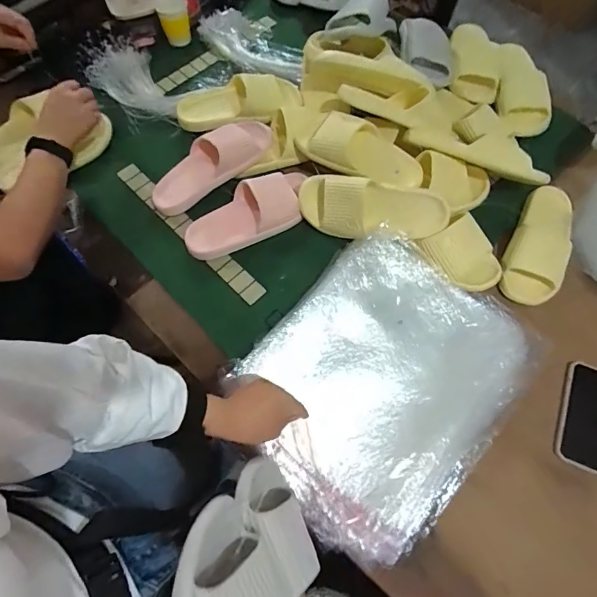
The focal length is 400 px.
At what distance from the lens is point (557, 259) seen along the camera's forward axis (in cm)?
68.7

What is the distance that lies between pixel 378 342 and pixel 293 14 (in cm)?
83.5

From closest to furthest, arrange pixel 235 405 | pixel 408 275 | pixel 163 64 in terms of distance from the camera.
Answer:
1. pixel 235 405
2. pixel 408 275
3. pixel 163 64

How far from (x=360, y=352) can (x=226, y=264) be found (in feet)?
0.913

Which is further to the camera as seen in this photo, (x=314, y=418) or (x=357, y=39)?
(x=357, y=39)

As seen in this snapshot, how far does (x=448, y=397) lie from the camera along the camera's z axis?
59.6 centimetres

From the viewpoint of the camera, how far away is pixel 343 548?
0.554 m

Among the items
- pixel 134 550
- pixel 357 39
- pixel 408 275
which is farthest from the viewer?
pixel 357 39

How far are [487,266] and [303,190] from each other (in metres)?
0.342

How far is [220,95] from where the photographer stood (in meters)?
0.799

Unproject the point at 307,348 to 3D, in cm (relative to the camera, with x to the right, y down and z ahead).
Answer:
(1.4, 7.6, 60.8)

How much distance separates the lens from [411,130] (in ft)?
2.285

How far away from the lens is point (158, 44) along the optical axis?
0.909 m

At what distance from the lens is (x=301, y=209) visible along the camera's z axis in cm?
70.8

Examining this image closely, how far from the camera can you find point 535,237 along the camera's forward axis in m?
0.690

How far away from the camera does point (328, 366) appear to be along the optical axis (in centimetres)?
60.8

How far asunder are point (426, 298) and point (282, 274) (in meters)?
0.245

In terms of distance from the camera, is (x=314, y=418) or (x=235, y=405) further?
(x=314, y=418)

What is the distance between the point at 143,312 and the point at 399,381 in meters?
0.433

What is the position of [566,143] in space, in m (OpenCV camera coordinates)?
(0.533, -0.309, 0.790)

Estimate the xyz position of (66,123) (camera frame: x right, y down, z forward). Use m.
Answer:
(-0.404, -0.304, 0.690)

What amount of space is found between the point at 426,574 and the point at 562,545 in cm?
20.3

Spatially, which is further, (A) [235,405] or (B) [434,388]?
(B) [434,388]
